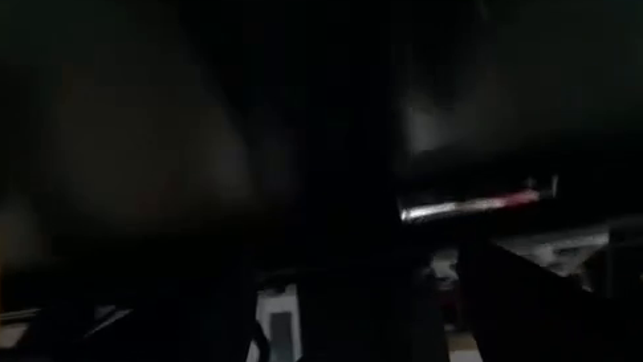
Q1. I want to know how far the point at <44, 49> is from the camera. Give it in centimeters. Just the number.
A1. 6.2

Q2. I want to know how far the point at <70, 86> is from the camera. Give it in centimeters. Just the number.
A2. 7.1

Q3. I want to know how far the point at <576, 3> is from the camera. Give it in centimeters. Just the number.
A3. 6.3

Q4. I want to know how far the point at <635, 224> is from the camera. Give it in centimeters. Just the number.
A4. 12.5

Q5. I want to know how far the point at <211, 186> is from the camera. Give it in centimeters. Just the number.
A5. 11.6

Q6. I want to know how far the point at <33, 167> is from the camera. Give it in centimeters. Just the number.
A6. 9.8

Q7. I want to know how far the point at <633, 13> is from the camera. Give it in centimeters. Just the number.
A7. 6.6

